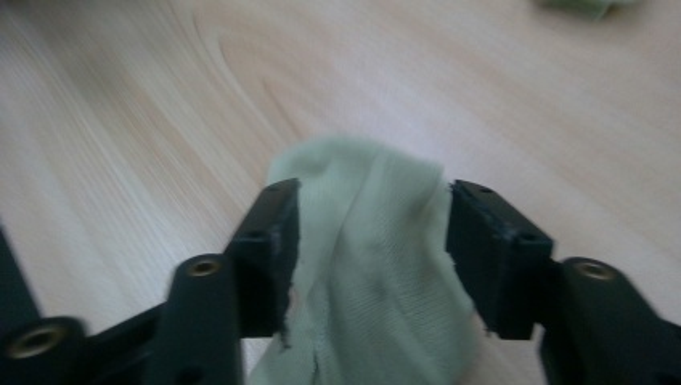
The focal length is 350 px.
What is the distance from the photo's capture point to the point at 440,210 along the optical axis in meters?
0.12

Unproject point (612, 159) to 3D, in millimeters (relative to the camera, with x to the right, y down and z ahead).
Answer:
(111, -13, 141)

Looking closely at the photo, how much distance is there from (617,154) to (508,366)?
0.323 ft

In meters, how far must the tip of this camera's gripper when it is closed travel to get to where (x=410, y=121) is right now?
0.06

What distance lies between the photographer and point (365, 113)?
0.16 m

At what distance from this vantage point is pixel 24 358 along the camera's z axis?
50 millimetres

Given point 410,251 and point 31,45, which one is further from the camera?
point 31,45

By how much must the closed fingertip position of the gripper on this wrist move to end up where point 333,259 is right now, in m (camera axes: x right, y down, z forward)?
(-0.011, 0.015, 0.002)

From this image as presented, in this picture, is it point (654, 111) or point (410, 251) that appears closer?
point (410, 251)

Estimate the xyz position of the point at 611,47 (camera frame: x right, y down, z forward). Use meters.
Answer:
(0.130, -0.069, 0.165)

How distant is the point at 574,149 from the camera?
144mm

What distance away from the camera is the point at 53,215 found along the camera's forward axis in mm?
148

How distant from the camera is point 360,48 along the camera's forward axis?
0.18 metres

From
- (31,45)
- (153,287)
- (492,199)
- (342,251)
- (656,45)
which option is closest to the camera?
(492,199)

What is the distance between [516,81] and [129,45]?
0.656 feet

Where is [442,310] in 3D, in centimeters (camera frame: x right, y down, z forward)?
(2.9, 3.3, 9.8)

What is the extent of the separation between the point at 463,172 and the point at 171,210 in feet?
0.40

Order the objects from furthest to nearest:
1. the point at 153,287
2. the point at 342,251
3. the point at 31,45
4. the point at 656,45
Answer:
the point at 31,45 → the point at 656,45 → the point at 153,287 → the point at 342,251

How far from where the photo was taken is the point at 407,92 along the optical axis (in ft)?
0.53

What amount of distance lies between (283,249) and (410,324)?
0.04 meters

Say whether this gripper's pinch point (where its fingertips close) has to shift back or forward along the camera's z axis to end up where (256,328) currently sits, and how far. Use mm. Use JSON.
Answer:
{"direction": "back", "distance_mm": 38}

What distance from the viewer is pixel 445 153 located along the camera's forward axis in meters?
0.15

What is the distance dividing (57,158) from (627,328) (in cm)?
20.8

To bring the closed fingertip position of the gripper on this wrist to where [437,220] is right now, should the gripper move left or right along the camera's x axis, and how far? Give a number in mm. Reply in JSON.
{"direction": "right", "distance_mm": 24}

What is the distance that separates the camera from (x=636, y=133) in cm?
14.5

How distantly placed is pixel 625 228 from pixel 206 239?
0.16 m

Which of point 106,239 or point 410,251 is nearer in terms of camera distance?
point 410,251
